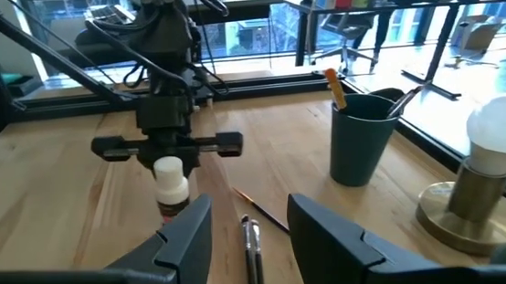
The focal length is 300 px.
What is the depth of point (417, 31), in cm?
358.7
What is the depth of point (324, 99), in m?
0.647
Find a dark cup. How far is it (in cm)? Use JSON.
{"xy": [362, 130], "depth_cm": 34.4}
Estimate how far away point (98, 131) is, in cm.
56.2
